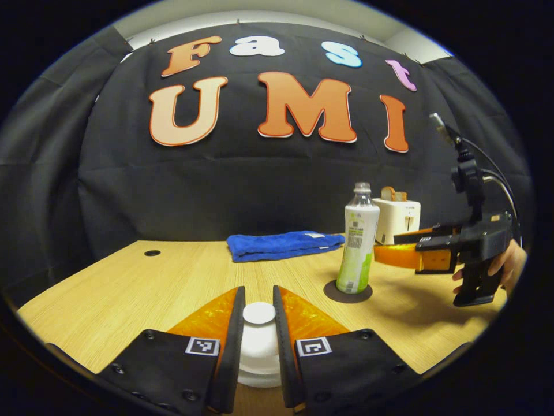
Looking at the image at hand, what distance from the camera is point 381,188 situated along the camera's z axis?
0.707m

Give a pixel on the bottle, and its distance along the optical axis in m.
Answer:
(359, 245), 0.288 m

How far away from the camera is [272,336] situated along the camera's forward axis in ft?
0.271

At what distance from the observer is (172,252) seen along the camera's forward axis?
52.9cm

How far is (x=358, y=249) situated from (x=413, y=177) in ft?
2.426

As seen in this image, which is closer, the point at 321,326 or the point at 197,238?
the point at 321,326

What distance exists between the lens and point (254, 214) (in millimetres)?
667

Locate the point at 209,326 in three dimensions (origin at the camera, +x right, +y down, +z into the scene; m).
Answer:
(-0.036, 0.077, 0.080)

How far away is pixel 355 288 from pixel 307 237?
32.2cm

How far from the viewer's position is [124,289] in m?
0.260

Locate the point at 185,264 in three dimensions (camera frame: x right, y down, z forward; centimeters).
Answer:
(-25.5, 18.1, 45.3)

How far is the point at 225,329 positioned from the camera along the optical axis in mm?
78

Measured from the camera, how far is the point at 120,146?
512 mm

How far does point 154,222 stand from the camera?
615mm

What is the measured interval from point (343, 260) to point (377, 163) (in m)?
0.567

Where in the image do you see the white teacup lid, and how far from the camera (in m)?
[259, 312], 0.102 m

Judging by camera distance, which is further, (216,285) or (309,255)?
(309,255)

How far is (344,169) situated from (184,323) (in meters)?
0.712

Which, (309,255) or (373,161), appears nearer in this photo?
(309,255)
